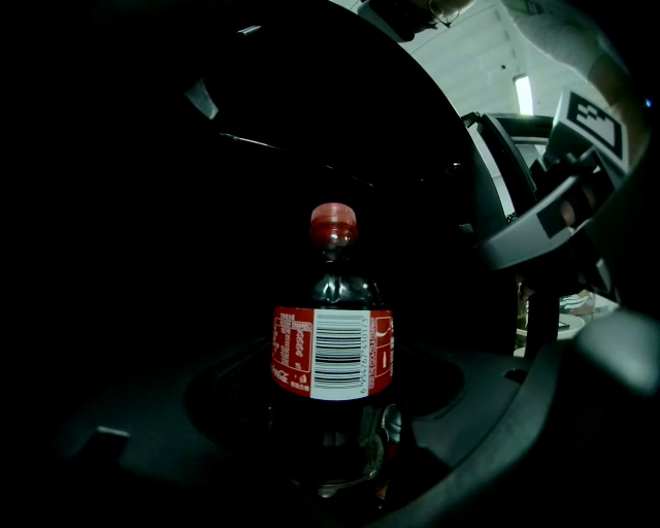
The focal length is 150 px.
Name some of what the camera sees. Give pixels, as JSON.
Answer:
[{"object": "cola bottle", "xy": [333, 351]}]

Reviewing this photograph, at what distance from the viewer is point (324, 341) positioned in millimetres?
66
